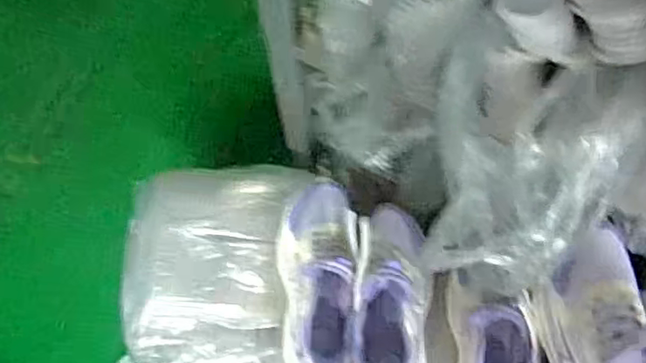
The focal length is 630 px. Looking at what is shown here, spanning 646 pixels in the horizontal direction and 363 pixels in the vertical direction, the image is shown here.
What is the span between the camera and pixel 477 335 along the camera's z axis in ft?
2.41

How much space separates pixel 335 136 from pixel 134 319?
1.238ft

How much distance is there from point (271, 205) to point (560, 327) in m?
0.43

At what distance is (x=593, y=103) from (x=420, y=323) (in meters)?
0.35

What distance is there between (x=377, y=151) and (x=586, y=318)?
0.37 metres

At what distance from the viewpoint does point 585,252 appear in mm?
634

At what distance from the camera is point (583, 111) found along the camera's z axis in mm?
571

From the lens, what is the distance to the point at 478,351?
2.406ft

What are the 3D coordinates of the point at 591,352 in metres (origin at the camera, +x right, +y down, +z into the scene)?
(0.272, 0.173, 0.609)

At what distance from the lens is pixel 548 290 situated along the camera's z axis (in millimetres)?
660

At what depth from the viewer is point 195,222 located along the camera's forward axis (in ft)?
2.91

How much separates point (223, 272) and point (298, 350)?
6.30 inches

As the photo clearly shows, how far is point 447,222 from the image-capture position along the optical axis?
1.837 feet

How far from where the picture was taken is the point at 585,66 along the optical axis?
0.57m

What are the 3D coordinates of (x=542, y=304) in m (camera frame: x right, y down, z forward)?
(0.242, 0.136, 0.670)

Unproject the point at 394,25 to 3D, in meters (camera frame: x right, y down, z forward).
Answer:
(0.074, -0.155, 0.641)

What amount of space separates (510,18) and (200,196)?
51.7cm

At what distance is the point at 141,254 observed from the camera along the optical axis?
0.90 meters
